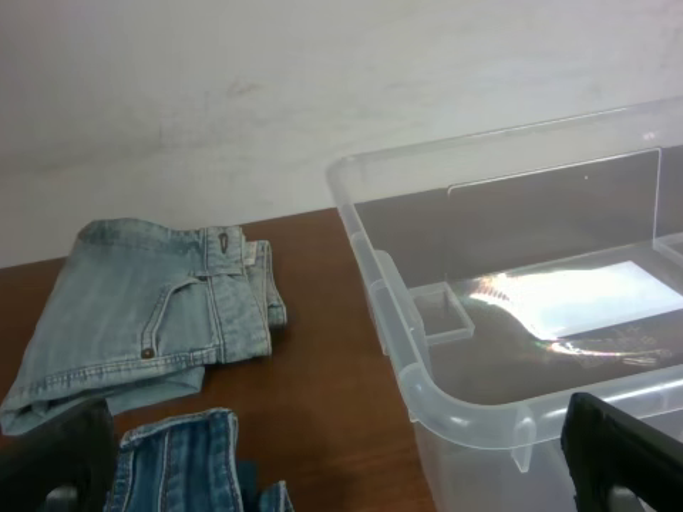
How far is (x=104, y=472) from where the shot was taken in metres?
0.09

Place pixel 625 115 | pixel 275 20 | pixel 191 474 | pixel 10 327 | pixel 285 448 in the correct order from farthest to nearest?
pixel 275 20, pixel 10 327, pixel 625 115, pixel 285 448, pixel 191 474

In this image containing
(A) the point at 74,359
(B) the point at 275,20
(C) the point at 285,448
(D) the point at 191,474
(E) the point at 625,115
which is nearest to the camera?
(D) the point at 191,474

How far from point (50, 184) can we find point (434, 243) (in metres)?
0.49

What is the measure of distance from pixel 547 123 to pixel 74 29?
50.5cm

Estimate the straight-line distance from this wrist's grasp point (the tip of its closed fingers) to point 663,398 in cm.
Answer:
15.1

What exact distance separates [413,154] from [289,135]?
0.826ft

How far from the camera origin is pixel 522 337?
35.9 cm

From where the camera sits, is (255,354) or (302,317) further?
(302,317)

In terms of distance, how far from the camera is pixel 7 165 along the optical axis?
56.3 cm

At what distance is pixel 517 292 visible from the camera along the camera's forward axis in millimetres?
411

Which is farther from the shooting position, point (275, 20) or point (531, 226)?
point (275, 20)

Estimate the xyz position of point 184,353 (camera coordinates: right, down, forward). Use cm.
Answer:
(-11.8, 7.3, 34.7)

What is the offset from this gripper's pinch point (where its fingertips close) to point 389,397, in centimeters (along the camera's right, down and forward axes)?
(3.5, 6.7, 23.4)

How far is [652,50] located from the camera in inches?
23.48

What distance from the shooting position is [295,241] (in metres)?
0.57

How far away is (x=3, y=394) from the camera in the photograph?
0.39 meters

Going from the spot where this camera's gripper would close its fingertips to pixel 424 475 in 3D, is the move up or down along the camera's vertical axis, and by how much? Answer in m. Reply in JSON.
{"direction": "down", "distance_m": 0.095}

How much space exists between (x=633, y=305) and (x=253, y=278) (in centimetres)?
33.8

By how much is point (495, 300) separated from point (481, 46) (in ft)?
1.13

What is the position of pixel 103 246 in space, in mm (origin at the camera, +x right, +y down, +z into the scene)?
(-243, -9, 470)

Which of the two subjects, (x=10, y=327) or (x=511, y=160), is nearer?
(x=511, y=160)

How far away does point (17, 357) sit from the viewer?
43.3cm

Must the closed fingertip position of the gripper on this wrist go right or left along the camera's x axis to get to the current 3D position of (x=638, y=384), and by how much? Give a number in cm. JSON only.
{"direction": "right", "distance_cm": 11.5}

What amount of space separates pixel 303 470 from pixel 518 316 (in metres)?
0.21

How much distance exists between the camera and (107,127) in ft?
1.83

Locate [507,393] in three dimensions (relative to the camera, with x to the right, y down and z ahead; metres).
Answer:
(0.114, 0.094, 0.315)
